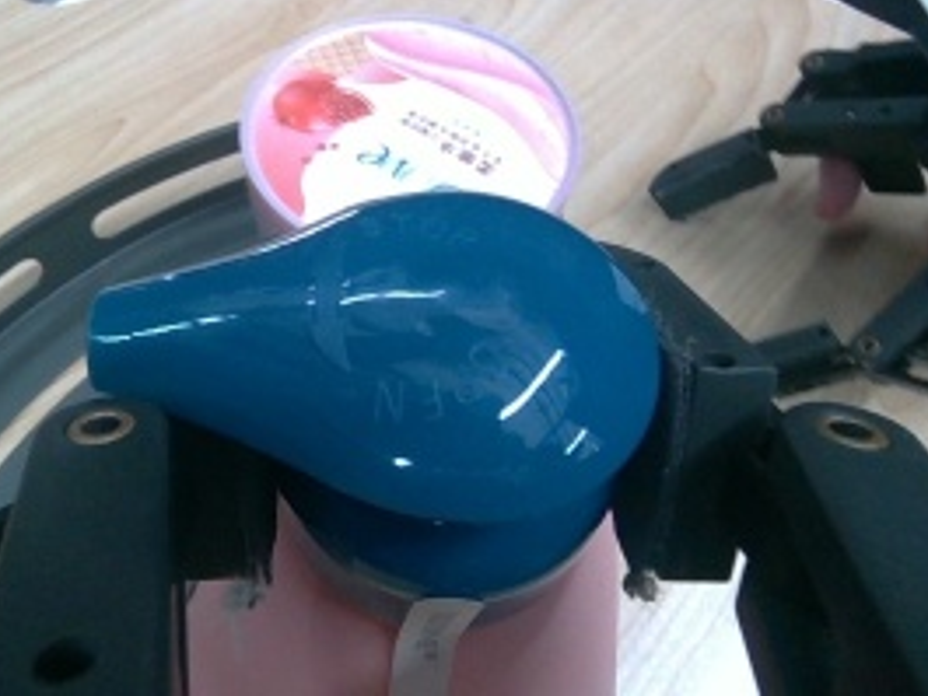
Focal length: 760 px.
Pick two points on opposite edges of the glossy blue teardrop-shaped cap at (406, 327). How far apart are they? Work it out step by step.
True size: about 4.1 cm
Edge pixels: (288, 493), (500, 198)
Apparent size = sqrt((500 - 288)^2 + (493 - 198)^2) = 363 px
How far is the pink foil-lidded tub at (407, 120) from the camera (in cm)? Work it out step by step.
True size: about 9.5 cm
Edge pixels: (238, 133), (566, 104)
Apparent size = sqrt((566 - 238)^2 + (133 - 104)^2) = 329 px
Depth = focal length * true size / apparent size = 760 * 9.5 / 329 = 21.9 cm
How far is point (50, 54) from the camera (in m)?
0.34
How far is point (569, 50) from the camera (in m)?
0.35
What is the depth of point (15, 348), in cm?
25.2
